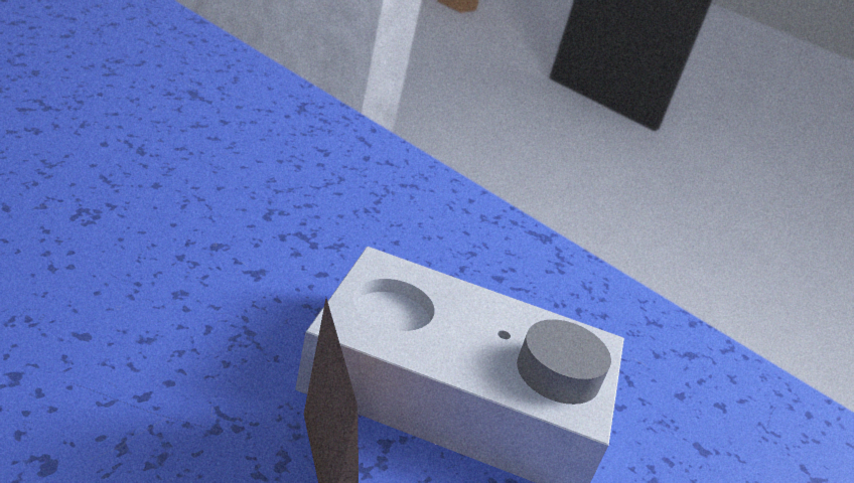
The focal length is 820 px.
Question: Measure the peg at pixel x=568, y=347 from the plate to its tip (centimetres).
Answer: 1.4

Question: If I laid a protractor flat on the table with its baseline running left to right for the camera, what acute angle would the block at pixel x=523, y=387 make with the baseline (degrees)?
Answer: 17

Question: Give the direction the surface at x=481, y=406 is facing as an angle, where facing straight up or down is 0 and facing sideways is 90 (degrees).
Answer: 90

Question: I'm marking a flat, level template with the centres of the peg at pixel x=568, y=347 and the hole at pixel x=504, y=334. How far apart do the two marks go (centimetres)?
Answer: 2.9

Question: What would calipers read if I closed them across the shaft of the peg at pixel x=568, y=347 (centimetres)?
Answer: 3.6

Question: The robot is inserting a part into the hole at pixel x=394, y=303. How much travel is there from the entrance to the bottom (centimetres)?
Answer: 0.8

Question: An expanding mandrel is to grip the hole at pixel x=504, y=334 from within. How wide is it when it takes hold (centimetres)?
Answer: 0.6

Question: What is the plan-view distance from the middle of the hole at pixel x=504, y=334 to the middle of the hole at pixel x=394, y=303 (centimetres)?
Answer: 4.9

